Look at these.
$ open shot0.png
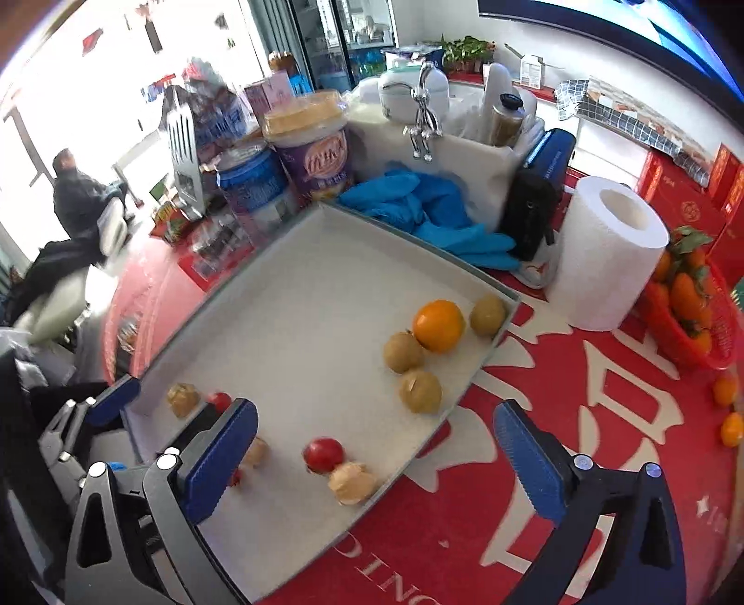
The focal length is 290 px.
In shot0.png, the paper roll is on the right.
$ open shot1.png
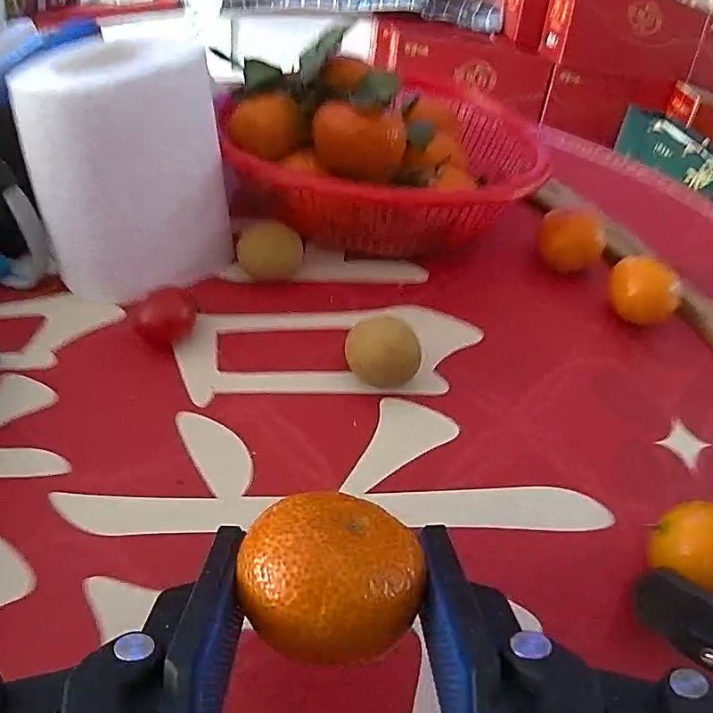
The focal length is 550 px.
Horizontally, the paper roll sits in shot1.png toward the left.
